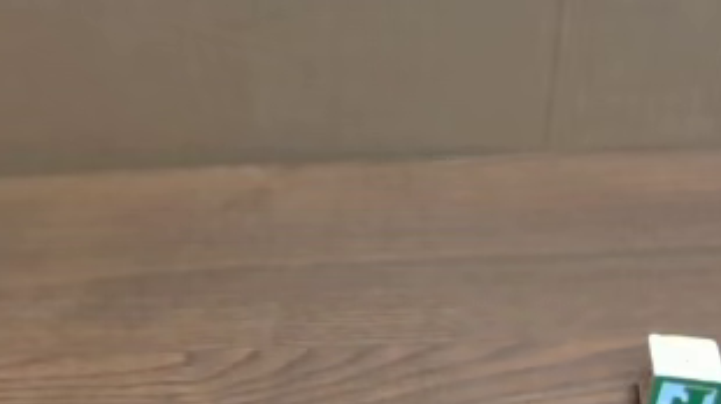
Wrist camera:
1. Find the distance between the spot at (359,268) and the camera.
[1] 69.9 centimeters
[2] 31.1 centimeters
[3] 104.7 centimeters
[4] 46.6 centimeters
4
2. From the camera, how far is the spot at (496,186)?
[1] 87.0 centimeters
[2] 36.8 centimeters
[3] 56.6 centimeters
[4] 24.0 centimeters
3
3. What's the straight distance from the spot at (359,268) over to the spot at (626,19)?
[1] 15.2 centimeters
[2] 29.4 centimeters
2
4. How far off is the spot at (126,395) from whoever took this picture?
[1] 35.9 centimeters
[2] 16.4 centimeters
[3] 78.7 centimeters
1
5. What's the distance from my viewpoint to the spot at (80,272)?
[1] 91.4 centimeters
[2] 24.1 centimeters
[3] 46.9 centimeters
3
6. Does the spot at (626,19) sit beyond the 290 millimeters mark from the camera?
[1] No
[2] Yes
2
